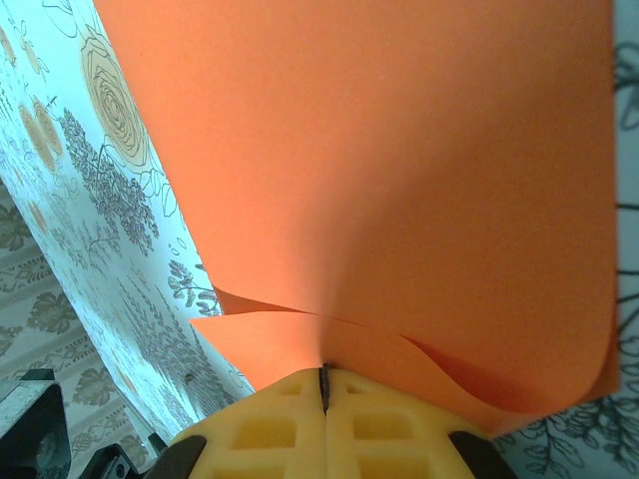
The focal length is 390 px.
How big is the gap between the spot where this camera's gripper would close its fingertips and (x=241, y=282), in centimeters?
3.6

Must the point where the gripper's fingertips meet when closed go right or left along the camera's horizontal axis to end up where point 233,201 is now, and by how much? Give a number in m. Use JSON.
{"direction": "left", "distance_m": 0.022}

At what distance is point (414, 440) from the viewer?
60mm

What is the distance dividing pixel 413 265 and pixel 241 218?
4.6 centimetres

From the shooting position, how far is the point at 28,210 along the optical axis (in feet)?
1.369

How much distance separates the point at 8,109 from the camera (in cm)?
24.8

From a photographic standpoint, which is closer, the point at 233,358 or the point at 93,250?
the point at 233,358

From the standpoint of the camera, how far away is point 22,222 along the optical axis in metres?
0.553

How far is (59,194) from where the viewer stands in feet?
0.814

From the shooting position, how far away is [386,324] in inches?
2.78

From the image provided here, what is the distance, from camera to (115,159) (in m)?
0.140

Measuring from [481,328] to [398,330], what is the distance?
0.016 meters

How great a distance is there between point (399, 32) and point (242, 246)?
0.212 feet

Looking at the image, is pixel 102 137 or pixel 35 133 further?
pixel 35 133

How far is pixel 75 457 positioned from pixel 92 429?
43 millimetres

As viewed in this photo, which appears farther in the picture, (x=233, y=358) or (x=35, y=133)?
(x=35, y=133)

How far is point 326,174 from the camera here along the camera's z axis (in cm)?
6.6

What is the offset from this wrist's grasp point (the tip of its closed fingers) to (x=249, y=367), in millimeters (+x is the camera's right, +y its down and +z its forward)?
(-25, 7, 35)

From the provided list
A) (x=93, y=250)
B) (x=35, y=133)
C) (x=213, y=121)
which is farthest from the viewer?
(x=93, y=250)

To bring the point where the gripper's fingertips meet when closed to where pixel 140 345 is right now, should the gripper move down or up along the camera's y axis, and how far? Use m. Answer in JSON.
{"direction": "down", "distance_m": 0.040}

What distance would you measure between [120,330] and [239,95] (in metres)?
0.298

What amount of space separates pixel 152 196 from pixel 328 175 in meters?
0.086

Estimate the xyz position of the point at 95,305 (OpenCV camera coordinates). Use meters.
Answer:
(-0.209, 0.061, 0.356)

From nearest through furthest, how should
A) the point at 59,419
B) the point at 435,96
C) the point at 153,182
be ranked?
the point at 435,96, the point at 153,182, the point at 59,419

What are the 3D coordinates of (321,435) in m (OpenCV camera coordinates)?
(0.000, 0.031, 0.062)

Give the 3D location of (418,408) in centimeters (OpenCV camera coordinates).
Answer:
(1.7, 3.0, 7.0)

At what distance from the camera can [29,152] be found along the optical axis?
26.1cm
